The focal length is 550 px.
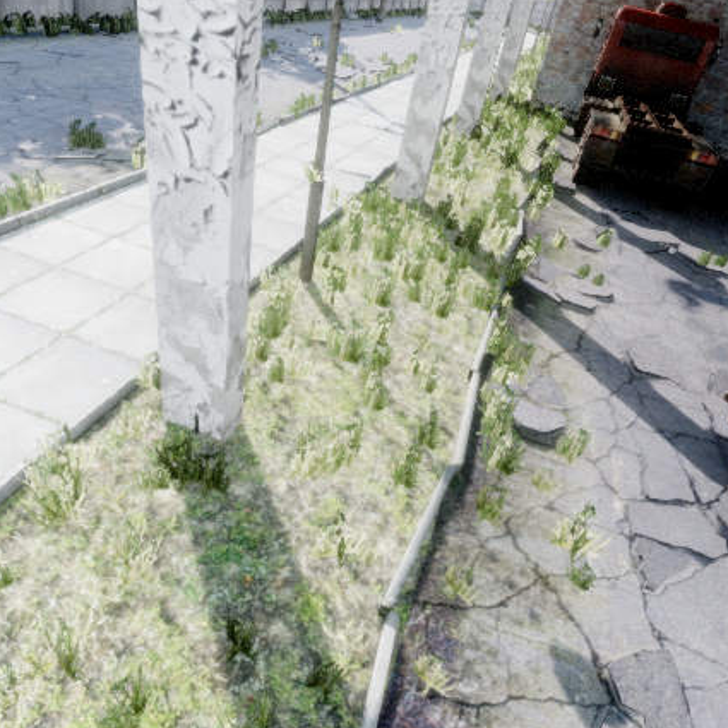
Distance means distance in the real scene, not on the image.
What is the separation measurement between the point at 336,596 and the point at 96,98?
12479 millimetres

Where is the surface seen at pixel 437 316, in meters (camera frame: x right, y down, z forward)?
(0.96, -0.62, 7.05)

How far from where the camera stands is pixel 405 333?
661 centimetres

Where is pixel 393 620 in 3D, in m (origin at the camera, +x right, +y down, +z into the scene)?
(0.19, 1.67, 3.56)

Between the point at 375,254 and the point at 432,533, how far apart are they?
186 inches

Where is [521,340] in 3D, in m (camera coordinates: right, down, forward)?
(2.02, -0.31, 6.95)

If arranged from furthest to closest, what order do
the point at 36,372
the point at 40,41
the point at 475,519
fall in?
the point at 40,41 → the point at 36,372 → the point at 475,519

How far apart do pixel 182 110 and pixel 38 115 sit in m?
9.47

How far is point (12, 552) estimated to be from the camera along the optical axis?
12.1ft

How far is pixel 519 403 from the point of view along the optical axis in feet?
19.1

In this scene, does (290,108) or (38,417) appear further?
(290,108)

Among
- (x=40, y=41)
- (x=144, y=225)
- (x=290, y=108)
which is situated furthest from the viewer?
(x=40, y=41)

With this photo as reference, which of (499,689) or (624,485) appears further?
(624,485)

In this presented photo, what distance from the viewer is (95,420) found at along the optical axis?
4.64 metres

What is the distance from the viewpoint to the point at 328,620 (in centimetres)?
364

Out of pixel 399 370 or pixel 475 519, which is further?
pixel 399 370

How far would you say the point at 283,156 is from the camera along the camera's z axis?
11132 mm

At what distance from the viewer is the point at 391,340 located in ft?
21.1

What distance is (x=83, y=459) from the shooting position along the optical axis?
13.9 feet

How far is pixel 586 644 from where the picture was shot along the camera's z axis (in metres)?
3.79

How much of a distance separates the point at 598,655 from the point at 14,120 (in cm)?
1206

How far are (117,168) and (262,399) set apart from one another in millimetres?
6135

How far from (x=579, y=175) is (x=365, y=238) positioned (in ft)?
23.2
